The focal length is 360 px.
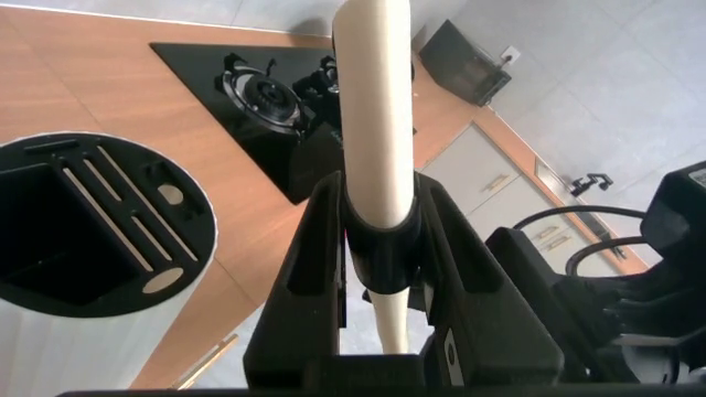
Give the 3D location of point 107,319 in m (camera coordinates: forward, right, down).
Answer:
(0.194, -0.133, 0.064)

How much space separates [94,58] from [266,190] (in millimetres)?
347

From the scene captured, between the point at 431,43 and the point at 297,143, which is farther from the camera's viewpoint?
the point at 431,43

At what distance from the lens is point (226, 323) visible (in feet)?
1.460

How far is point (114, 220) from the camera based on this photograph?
0.772ft

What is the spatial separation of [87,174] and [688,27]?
2.344m

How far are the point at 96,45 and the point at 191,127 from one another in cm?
20.5

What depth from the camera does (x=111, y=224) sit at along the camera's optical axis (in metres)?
0.233

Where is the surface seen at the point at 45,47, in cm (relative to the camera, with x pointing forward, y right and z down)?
(53.4, -45.9, -23.1)

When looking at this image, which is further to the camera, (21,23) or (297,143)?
(297,143)

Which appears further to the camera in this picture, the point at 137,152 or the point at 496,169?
the point at 496,169

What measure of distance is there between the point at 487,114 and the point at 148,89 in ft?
6.249

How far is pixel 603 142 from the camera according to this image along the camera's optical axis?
1.985 m

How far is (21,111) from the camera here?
44.9 cm

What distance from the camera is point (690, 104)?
1.732 m

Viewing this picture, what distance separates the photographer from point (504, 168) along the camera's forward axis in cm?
195.1

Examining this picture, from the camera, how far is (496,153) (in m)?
1.954

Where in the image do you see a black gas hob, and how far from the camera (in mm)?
(265,94), 789 mm
